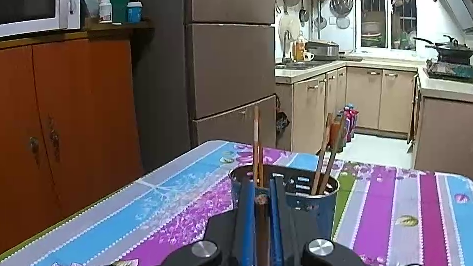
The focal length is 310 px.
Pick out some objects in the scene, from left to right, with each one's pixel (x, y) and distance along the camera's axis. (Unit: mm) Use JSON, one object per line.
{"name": "blue plastic container", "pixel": [134, 9], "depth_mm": 1014}
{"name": "dark utensil basket", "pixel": [298, 182], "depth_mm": 442}

